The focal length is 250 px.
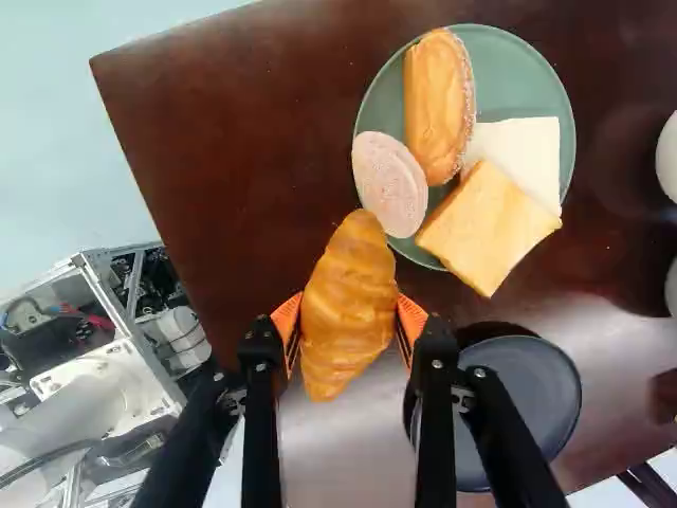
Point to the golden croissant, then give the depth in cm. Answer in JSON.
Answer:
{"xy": [349, 291], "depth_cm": 15.6}

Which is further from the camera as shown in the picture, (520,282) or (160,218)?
(520,282)

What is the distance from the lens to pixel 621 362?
370mm

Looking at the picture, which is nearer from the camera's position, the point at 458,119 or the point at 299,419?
the point at 458,119

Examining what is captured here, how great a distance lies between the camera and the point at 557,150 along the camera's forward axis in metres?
0.276

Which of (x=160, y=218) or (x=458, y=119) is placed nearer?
(x=458, y=119)

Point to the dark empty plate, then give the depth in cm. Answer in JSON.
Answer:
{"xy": [545, 393], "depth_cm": 36.2}

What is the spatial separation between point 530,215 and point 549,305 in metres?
0.155

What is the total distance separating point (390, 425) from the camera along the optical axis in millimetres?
357

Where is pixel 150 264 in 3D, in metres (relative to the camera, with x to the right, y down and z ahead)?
(-0.531, 0.003, 0.670)

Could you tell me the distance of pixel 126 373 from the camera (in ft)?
1.651

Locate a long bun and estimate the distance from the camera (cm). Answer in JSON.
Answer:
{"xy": [436, 106], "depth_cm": 22.9}

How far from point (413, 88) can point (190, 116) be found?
0.230 meters

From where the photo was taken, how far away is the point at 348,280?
0.515ft

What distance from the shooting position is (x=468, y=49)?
264 millimetres

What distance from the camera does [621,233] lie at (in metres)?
0.330

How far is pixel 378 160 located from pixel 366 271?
128mm

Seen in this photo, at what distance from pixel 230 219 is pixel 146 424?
1.996ft

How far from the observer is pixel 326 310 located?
0.512ft

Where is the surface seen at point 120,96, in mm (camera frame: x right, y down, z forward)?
(-238, -173, 254)
